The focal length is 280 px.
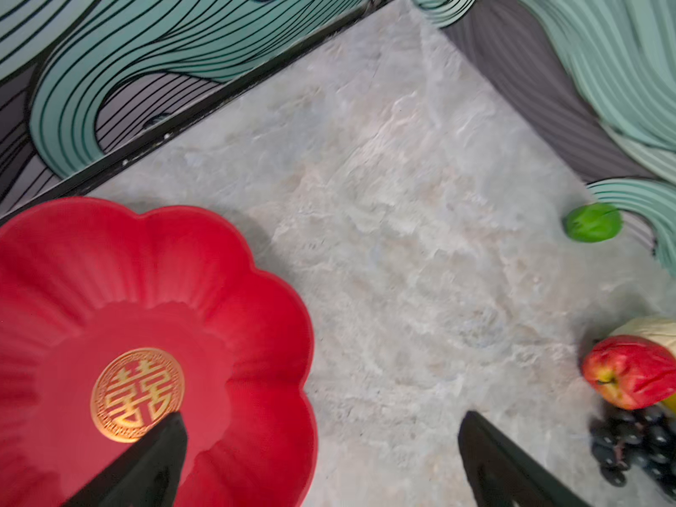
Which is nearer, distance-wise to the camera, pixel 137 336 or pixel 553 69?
pixel 137 336

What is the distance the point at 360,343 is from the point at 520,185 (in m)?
0.33

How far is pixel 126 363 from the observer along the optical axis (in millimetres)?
208

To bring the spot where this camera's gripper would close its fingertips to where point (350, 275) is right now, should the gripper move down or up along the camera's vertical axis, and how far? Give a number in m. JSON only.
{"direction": "up", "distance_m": 0.030}

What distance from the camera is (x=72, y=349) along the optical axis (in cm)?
19.7

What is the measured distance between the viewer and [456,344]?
0.31 metres

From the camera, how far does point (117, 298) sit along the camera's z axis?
0.22 meters

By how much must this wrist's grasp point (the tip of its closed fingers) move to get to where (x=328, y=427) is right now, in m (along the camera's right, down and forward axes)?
(-0.004, 0.092, 0.154)

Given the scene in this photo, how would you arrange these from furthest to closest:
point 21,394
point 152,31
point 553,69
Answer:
point 553,69, point 152,31, point 21,394

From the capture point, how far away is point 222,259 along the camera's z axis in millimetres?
225

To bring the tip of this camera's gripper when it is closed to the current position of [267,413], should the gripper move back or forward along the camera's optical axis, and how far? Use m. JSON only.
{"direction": "forward", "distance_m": 0.121}

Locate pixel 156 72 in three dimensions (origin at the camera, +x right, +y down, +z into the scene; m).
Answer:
(-0.179, -0.167, 0.272)

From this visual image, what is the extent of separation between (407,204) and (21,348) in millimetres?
359

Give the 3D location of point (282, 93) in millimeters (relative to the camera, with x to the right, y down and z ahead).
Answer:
(-66, -175, 333)

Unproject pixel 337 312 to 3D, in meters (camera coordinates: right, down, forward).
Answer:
(-0.001, 0.055, 0.281)

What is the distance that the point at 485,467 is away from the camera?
0.08 m

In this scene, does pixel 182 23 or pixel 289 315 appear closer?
pixel 289 315

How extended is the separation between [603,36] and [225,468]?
0.62m

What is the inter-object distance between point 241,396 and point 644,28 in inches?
23.34

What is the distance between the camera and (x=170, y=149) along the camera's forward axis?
0.884 ft

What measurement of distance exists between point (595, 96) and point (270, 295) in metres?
0.53

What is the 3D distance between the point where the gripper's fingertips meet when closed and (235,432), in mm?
165

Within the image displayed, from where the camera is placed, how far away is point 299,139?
324 mm

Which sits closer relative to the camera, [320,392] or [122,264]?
[122,264]

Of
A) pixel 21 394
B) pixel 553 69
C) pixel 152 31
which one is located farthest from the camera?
pixel 553 69

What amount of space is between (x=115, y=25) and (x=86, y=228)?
0.510 ft

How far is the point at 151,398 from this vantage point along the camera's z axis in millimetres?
207
